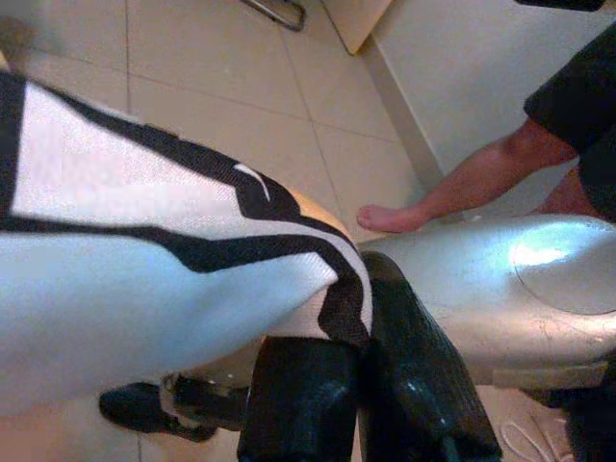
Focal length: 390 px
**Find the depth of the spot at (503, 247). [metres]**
0.167 metres

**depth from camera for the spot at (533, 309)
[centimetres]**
15.8 centimetres

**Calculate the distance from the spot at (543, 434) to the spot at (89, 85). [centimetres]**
132.6 centimetres

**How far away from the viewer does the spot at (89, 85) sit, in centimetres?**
83.6 centimetres

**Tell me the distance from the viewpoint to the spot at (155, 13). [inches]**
39.8 inches

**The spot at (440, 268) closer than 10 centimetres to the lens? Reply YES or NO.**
NO

